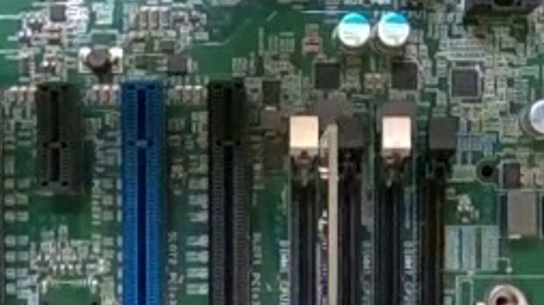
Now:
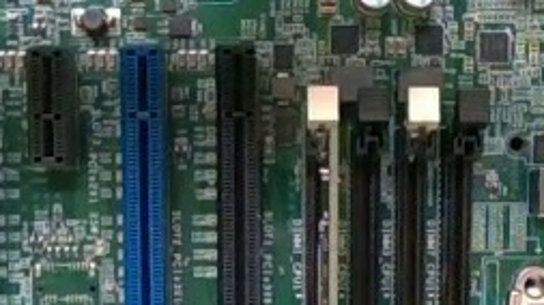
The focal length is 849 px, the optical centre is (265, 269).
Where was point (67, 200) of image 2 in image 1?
[72, 222]
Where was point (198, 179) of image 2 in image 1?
[192, 203]
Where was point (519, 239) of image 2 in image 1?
[491, 259]
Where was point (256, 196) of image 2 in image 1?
[245, 218]
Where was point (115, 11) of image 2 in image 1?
[117, 51]
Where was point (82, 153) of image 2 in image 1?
[86, 179]
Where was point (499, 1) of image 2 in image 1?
[469, 40]
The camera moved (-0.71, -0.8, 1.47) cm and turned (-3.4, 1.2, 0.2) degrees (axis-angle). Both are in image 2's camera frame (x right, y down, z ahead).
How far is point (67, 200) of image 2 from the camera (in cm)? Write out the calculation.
In image 1: (72, 222)
Lens distortion: small
Without the rotation = (72, 222) rotated by (3.4, -1.2, -0.2) degrees = (52, 172)
Shift in y = 172 - 200 = -28 px
Pixels from centre = 172 - 269 = -97 px
Depth = (focal length · move down - pixels from centre · move ahead) / shift = (849 · (-0.8) - (-97) · 1.47) / (-28) = (-679.2 - (-142.59)) / (-28) = -536.61 / (-28) = 19.2 cm
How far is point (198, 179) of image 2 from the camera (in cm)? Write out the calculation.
In image 1: (192, 203)
Lens distortion: small
Without the rotation = (192, 203) rotated by (3.4, -1.2, -0.2) degrees = (173, 152)
Shift in y = 152 - 179 = -27 px
Pixels from centre = 152 - 269 = -117 px
Depth = (focal length · move down - pixels from centre · move ahead) / shift = (849 · (-0.8) - (-117) · 1.47) / (-27) = (-679.2 - (-171.99)) / (-27) = -507.21 / (-27) = 18.8 cm
